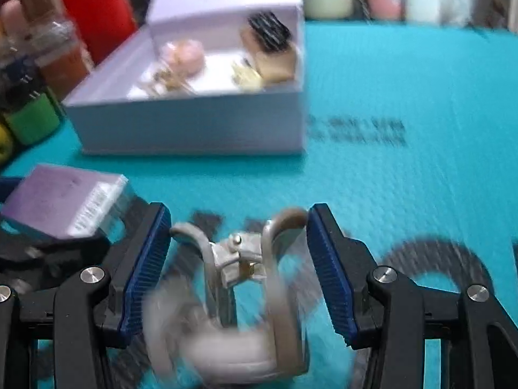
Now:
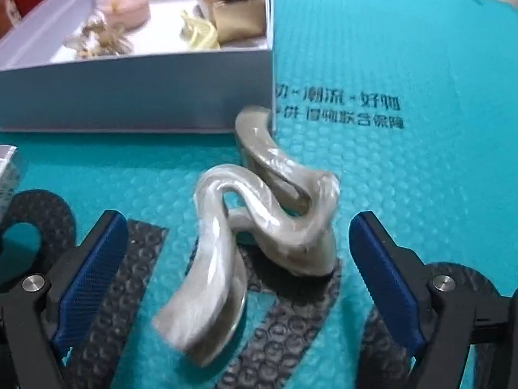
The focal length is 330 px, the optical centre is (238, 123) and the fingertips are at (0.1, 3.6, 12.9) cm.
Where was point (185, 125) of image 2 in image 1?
[235, 147]
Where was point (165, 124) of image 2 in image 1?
[219, 148]
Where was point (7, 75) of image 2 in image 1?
[90, 109]
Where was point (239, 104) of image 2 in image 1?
[277, 132]
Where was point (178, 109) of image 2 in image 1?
[230, 136]
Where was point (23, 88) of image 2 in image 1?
[104, 119]
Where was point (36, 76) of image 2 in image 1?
[115, 110]
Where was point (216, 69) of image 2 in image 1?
[260, 106]
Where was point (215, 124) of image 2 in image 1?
[258, 147]
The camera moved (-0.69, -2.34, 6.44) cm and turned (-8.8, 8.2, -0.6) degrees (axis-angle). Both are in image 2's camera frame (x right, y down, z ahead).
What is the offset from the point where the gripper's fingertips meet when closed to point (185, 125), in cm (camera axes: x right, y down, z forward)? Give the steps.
Match in image 1: (235, 147)
Lens distortion: small
With the camera's turn undone = (235, 147) rotated by (8.8, -8.2, 0.6) degrees = (187, 96)
Disparity in y = 96 - 125 = -29 px
Pixels from centre = 96 - 123 = -27 px
Depth = (focal length · move down - pixels from centre · move ahead) / disparity = (330 · (-2.34) - (-27) · 6.44) / (-29) = (-772.2 - (-173.88)) / (-29) = -598.32 / (-29) = 20.6 cm
Right of the camera = (x - centre x) · depth / focal length = (185 - 238) · 20.6 / 330 = -3.3 cm
Down from the camera = (y - centre y) · depth / focal length = (125 - 123) · 20.6 / 330 = 0.1 cm
From the fingertips = (right, down, depth) - fingertips = (-3.3, 0.1, 20.6) - (0.1, 3.6, 12.9) = (-3.4, -3.5, 7.7) cm
Would the fingertips close on that exact spot? no
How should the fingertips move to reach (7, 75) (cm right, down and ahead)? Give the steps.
Match in image 1: (90, 109)
Lens distortion: too large to triangulate
Depth by eye ≈ 18.3 cm
Right of the camera ≈ -15.8 cm
Down from the camera ≈ -3.2 cm
From the fingertips = (right, down, depth) - fingertips = (-15.8, -3.2, 18.3) - (0.1, 3.6, 12.9) = (-15.9, -6.8, 5.4) cm
Would the fingertips close on that exact spot? no
